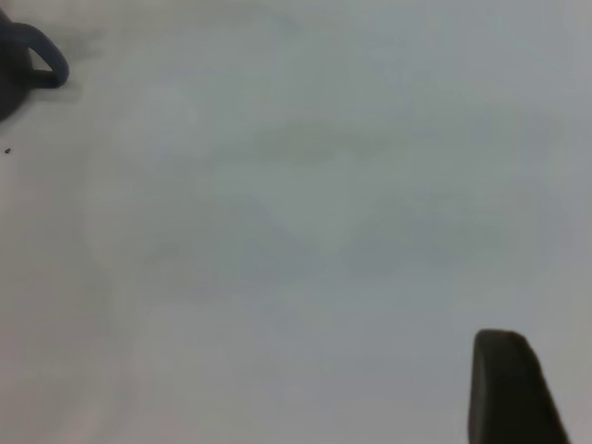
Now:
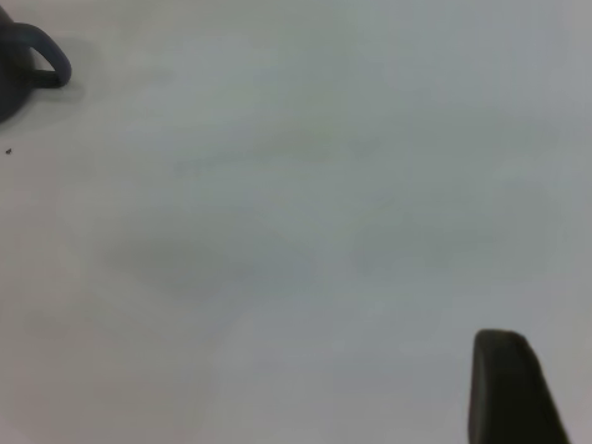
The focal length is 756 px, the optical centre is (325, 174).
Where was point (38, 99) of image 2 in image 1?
[35, 98]
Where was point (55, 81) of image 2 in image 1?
[53, 81]
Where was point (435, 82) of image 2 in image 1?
[435, 82]
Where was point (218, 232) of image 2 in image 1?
[217, 232]
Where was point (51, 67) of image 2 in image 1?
[49, 68]
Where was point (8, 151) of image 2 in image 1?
[7, 150]
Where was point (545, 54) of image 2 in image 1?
[544, 53]
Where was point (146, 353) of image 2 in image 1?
[144, 353]
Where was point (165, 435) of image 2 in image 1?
[163, 436]
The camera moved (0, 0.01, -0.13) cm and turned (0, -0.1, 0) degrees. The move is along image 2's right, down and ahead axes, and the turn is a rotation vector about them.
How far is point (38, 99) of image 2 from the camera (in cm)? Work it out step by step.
In image 1: (35, 98)
Lens distortion: small
Corrected for the turn = (35, 98) rotated by (0, 0.1, 0) degrees = (37, 98)
Shift in x = 37 - 38 = -1 px, too small to triangulate
Depth by eye ≈ 56.6 cm
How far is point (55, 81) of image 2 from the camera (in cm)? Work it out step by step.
In image 1: (53, 81)
Lens distortion: small
Corrected for the turn = (53, 81) rotated by (0, 0.1, 0) degrees = (54, 81)
Shift in x = 54 - 55 = -1 px, too small to triangulate
Depth by eye ≈ 56.5 cm
